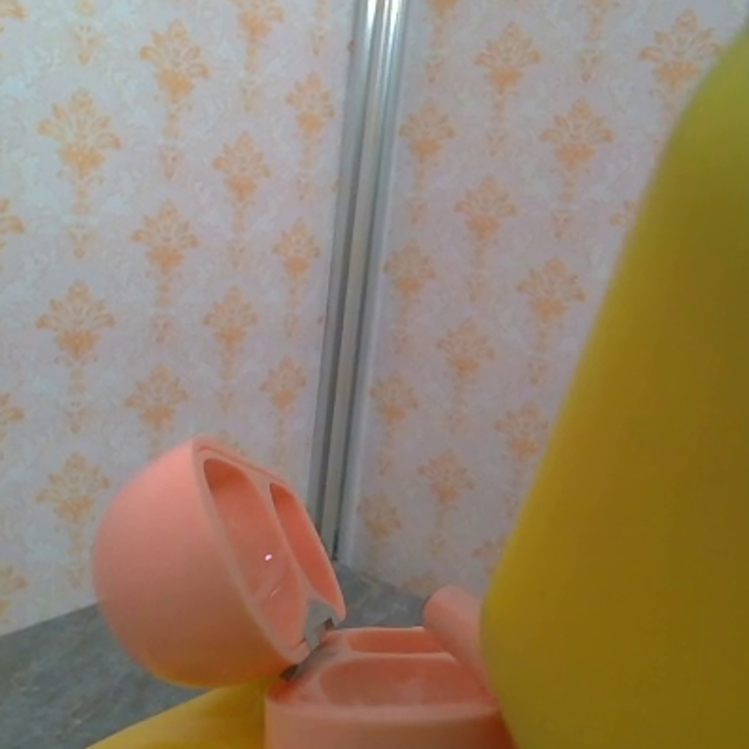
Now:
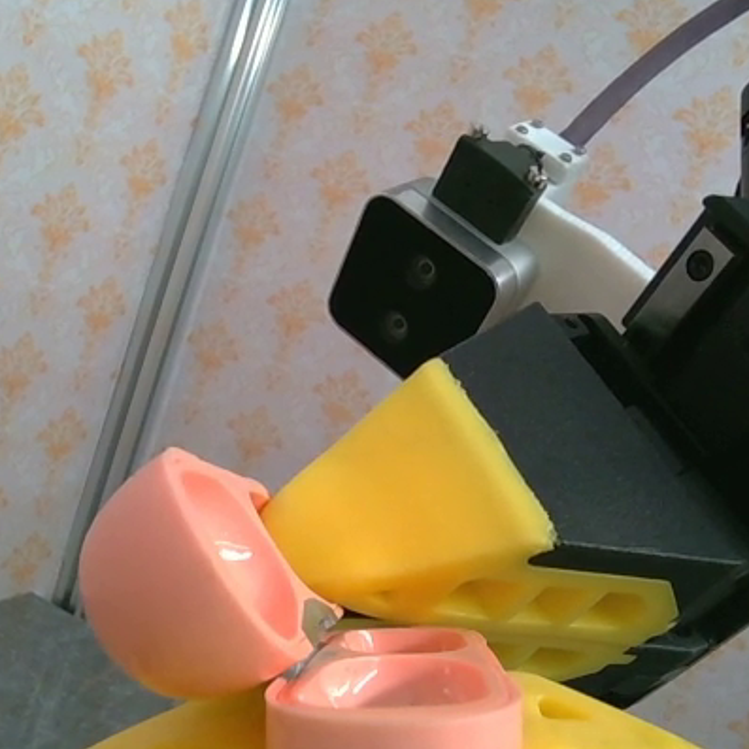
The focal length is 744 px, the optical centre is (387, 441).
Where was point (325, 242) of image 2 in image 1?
[502, 128]
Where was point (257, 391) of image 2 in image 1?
[460, 304]
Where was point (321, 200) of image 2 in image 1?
[491, 86]
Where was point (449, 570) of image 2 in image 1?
out of view
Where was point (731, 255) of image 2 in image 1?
moved
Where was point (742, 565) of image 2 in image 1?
moved
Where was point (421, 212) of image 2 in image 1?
moved
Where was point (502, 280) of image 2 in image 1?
out of view
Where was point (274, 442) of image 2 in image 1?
[486, 352]
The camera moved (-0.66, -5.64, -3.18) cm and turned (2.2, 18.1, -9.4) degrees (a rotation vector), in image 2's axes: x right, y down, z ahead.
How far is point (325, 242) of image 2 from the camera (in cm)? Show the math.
Same point in image 1: (502, 128)
Lens distortion: small
Corrected for the turn = (502, 128) rotated by (-2.2, -18.1, 9.4) degrees = (313, 167)
Parallax in y = 167 - 242 = -75 px
Pixels from centre = 167 - 441 = -274 px
Depth = (focal length × move down - pixels from centre × move ahead) / parallax = (744 × (-5.64) - (-274) × (-3.18)) / (-75) = (-4196.16 - 871.32) / (-75) = -5067.48 / (-75) = 67.6 cm
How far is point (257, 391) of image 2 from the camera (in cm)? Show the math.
Same point in image 1: (460, 304)
Lens distortion: small
Corrected for the turn = (460, 304) rotated by (-2.2, -18.1, 9.4) degrees = (243, 326)
Parallax in y = 326 - 391 = -65 px
Pixels from centre = 326 - 441 = -115 px
Depth = (focal length × move down - pixels from centre × move ahead) / parallax = (744 × (-5.64) - (-115) × (-3.18)) / (-65) = (-4196.16 - 365.7) / (-65) = -4561.86 / (-65) = 70.2 cm
